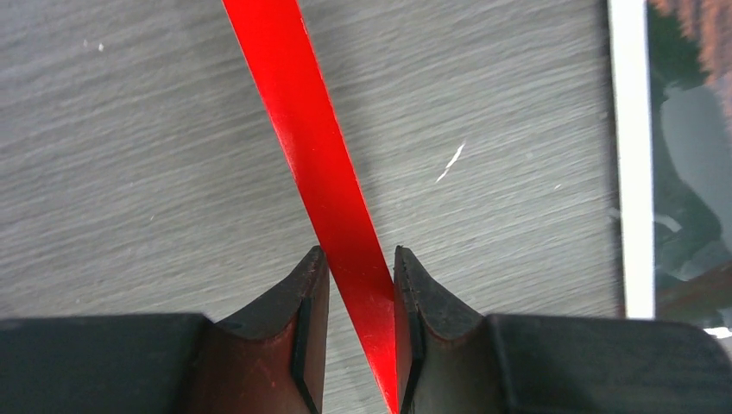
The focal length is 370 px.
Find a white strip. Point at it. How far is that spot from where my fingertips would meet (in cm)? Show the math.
Where the fingertips would meet: pixel (359, 254), depth ~ 14.9 cm
White strip: pixel (628, 36), depth ~ 17.9 cm
Ahead = object depth - fingertip depth = 17.9 - 14.9 = 3.0 cm
Right of the fingertips ~ 13.0 cm
Down from the fingertips ~ -10.2 cm
Straight-line distance = sqrt(ahead**2 + right**2 + down**2) = sqrt(3.0**2 + 13.0**2 + (-10.2)**2) = 16.8 cm
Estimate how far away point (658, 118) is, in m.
0.191
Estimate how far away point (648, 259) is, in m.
0.211
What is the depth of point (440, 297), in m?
0.091
